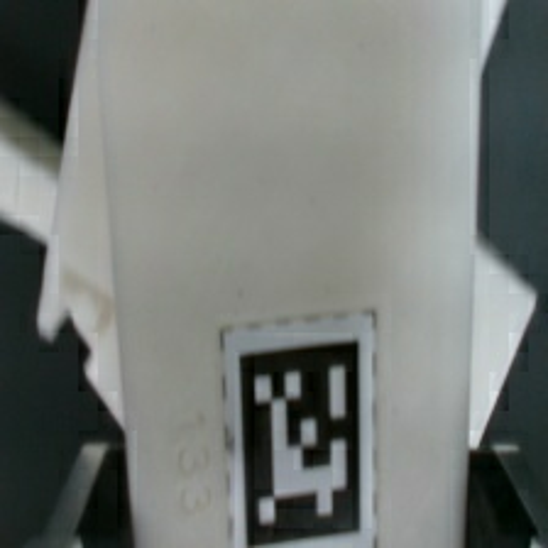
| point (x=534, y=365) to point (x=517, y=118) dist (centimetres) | 9.4 |
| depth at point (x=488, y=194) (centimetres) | 23.0 |
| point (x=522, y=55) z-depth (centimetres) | 21.6 |
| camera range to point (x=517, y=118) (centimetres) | 22.3 |
